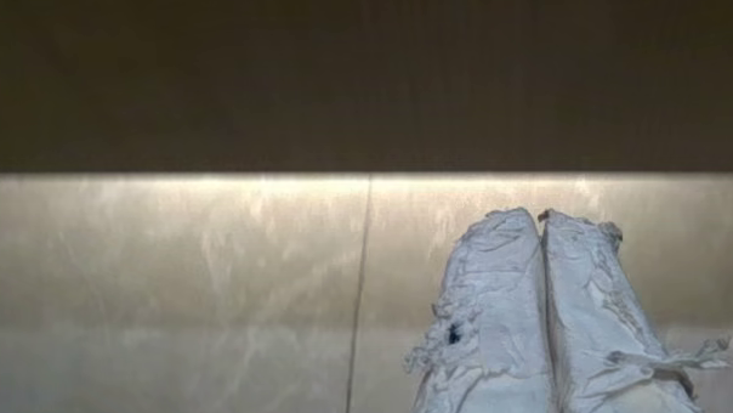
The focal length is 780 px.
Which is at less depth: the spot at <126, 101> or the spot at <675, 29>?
The spot at <675, 29>
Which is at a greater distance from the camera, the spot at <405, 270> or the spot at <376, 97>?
The spot at <405, 270>
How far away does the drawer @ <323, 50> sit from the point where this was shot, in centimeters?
61.6 centimetres
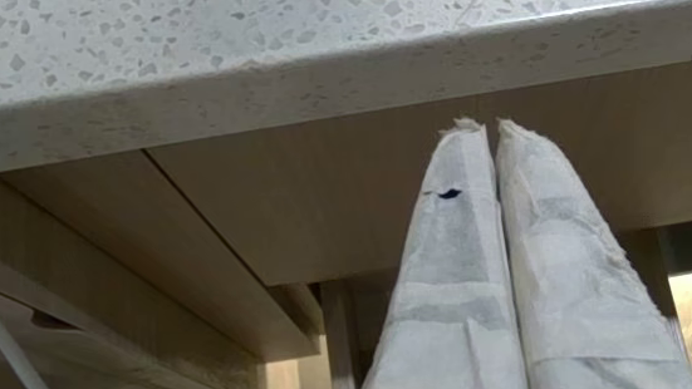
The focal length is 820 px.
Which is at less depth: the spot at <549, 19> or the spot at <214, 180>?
The spot at <549, 19>
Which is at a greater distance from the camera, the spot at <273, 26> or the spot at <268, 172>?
The spot at <268, 172>
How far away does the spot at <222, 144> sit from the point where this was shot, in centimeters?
32.8 centimetres
